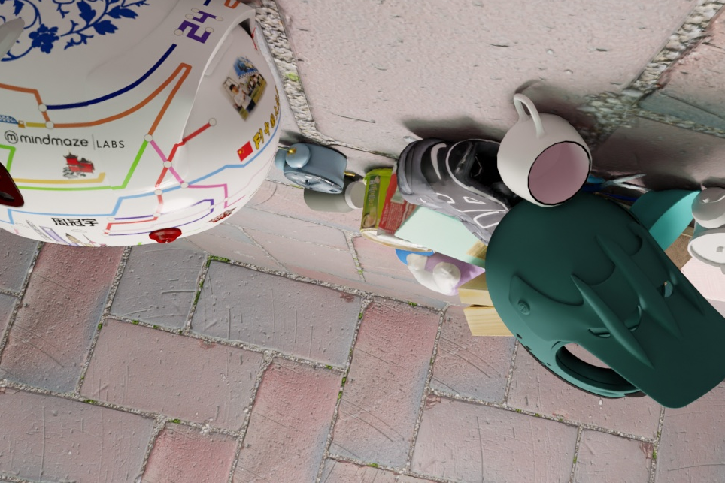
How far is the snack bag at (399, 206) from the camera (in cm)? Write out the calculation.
Edge pixels: (392, 171), (409, 250)
True size ≈ 11.5 cm
Apparent size = √((409 − 392)² + (250 − 171)²) = 81 px
Focal length ≈ 690 px
Depth = focal length × true size ÷ apparent size = 690 × 11.5 ÷ 81 = 98.0 cm
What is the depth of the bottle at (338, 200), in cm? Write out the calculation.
Edge pixels: (305, 203), (365, 186)
True size ≈ 10.3 cm
Apparent size = √((365 − 305)² + (203 − 186)²) = 62 px
Depth = focal length × true size ÷ apparent size = 690 × 10.3 ÷ 62 = 114.6 cm
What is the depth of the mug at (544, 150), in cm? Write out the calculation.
Edge pixels: (504, 135), (584, 183)
True size ≈ 9.3 cm
Apparent size = √((584 − 504)² + (183 − 135)²) = 93 px
Depth = focal length × true size ÷ apparent size = 690 × 9.3 ÷ 93 = 69.0 cm
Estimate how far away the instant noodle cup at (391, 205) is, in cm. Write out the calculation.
Edge pixels: (392, 168), (392, 247)
True size ≈ 12.3 cm
Apparent size = 247 − 168 = 79 px
Depth = focal length × true size ÷ apparent size = 690 × 12.3 ÷ 79 = 107.4 cm
